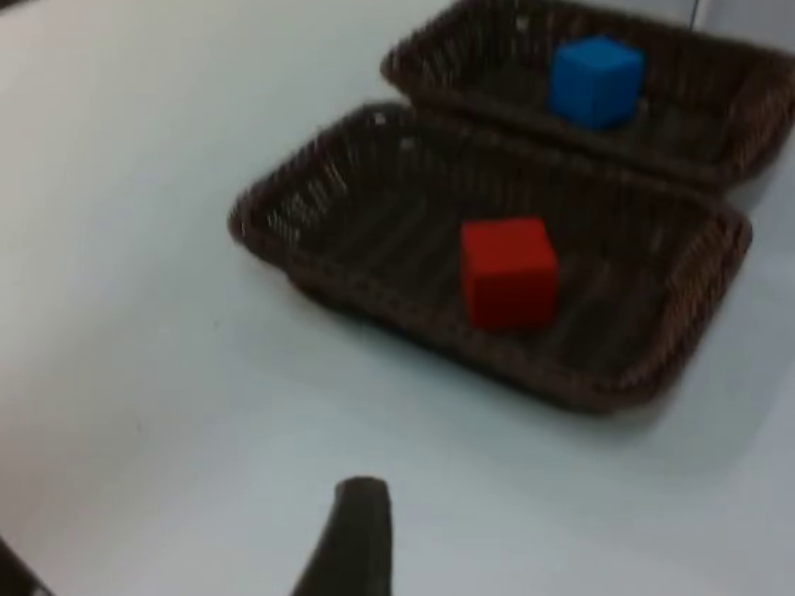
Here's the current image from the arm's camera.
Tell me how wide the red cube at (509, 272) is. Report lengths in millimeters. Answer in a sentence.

In reality, the red cube at (509, 272) is 58 millimeters wide.

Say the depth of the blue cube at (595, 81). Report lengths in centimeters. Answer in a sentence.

The blue cube at (595, 81) is at a depth of 65.7 centimeters.

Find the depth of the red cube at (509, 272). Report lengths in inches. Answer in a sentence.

The estimated depth of the red cube at (509, 272) from the camera is 19.9 inches.

